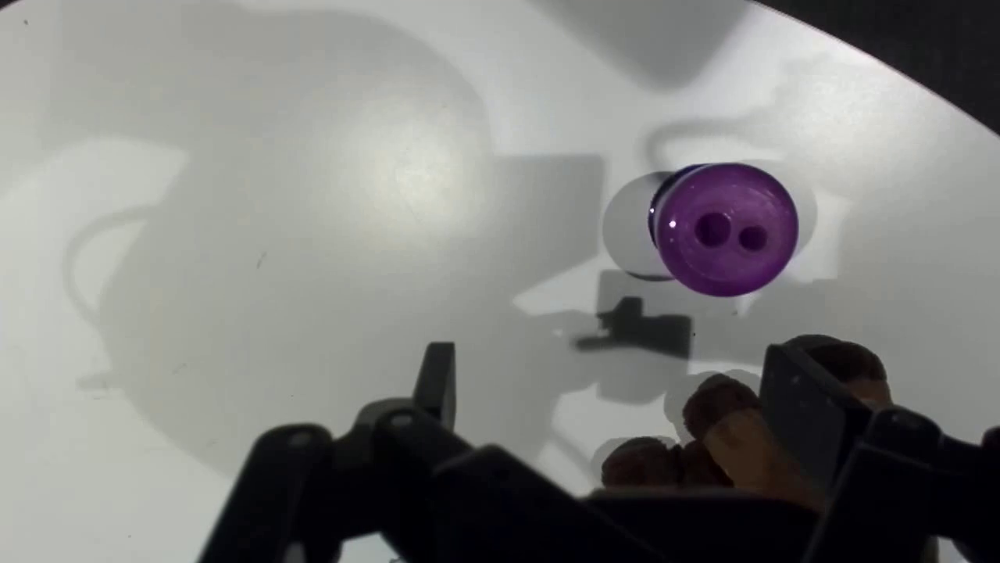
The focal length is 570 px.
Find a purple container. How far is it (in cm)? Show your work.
Position in the image: (723, 217)
Edges: (723, 163), (723, 296)
Span in pixels = 296 - 163 = 133 px
Actual span ≈ 4.7 cm
Distance = focal length * actual span / span in pixels = 570 * 4.7 / 133 = 20.1 cm
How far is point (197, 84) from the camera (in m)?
0.279
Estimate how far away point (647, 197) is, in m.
0.255
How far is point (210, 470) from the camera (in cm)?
33.1
